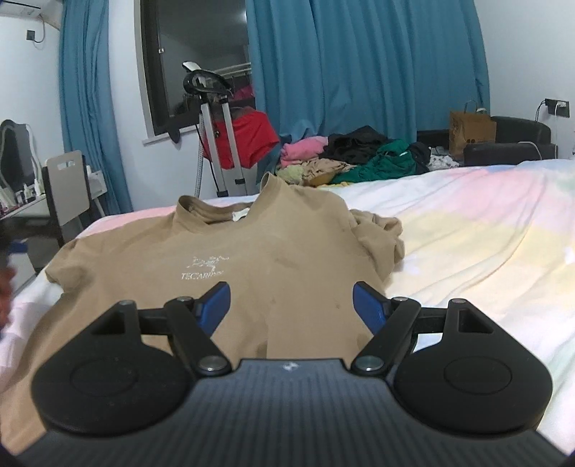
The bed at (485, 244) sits 31 centimetres from the camera.
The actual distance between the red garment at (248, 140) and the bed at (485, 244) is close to 116 centimetres.
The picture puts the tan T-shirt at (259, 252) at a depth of 35 centimetres.
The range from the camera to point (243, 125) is 123 centimetres.
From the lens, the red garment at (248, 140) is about 127 centimetres away.
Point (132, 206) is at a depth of 176 centimetres.
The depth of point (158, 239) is 45 centimetres.
